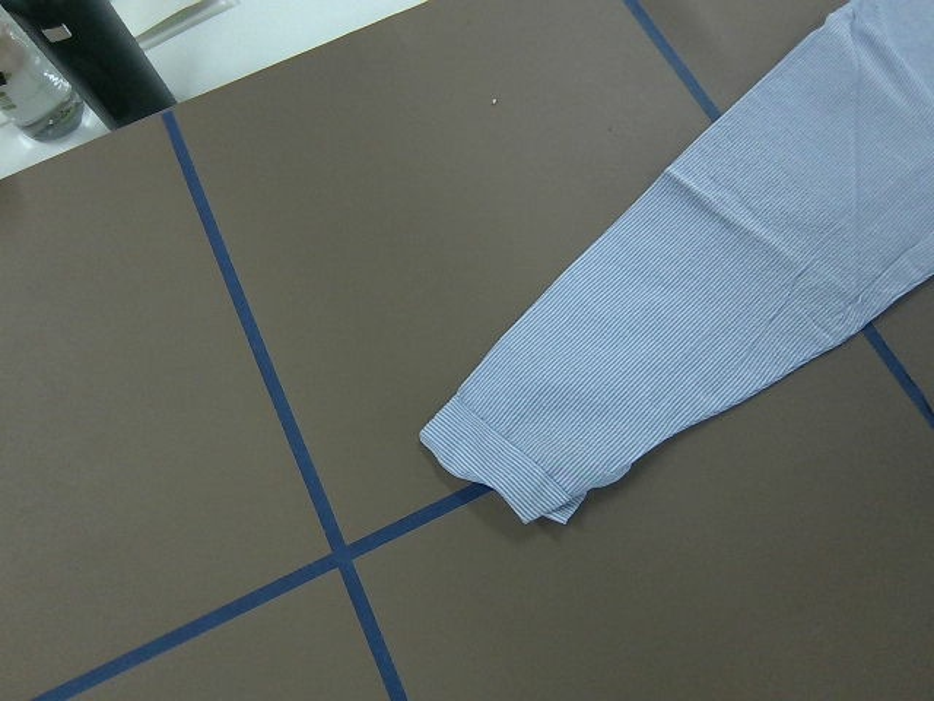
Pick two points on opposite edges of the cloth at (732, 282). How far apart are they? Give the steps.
Real size ≈ 17.1 cm
Opposite edges: (648, 191), (806, 361)
Size in the image = √((806 - 648)² + (361 - 191)²) = 232 px
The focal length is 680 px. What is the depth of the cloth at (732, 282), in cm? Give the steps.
Depth = focal length × real size / size in the image = 680 × 17.1 / 232 = 50.1 cm
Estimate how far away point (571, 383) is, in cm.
47.3
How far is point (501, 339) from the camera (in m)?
0.492
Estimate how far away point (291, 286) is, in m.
0.517
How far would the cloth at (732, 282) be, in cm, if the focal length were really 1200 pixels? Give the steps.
Depth = focal length × real size / size in the image = 1200 × 17.1 / 232 = 88.4 cm
